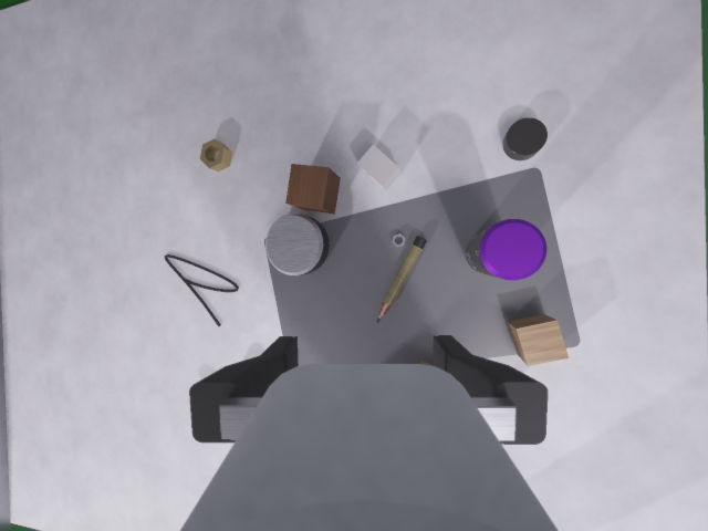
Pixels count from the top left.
Could you estimate how far the cylinder at pixel (524,138) is from the camera? In m, please. Digits only. 0.364
Could you estimate how far the cube at pixel (313,188) is from the camera? In m, please. Digits only. 0.397
Could you estimate how far the marker at pixel (402,274) is from the camera? In m, please. Digits only. 0.407
Could you estimate how far the can at pixel (508,250) is from the camera? In m, please. Digits only. 0.266
Could you estimate how far the nut at pixel (402,243) is from the camera? In m, please. Digits only. 0.413
Could you estimate how far the block at pixel (538,340) is from the camera? In m, please. Digits only. 0.344
Depth-wise, how much farther is the point at (93,162) than the point at (486,310)? In m, please. Digits only. 0.155
The point at (533,162) nearer to the lens than the point at (68,392)? Reply YES or NO. YES
